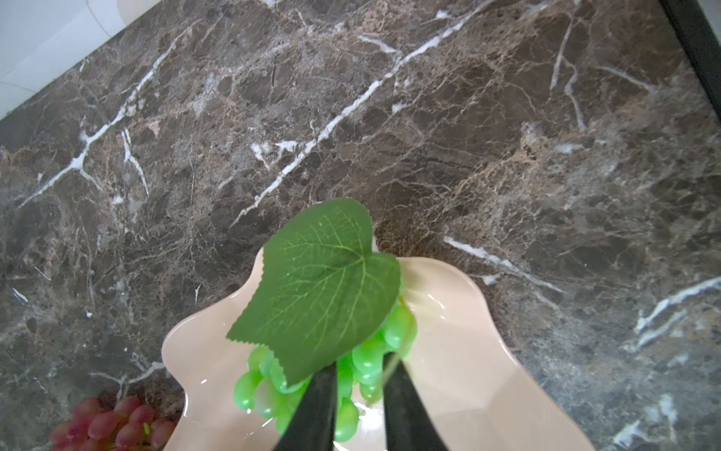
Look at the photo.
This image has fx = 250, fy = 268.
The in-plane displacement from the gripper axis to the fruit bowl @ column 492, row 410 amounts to 0.074m to the right and 0.062m down.
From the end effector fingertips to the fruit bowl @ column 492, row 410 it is 0.098m.
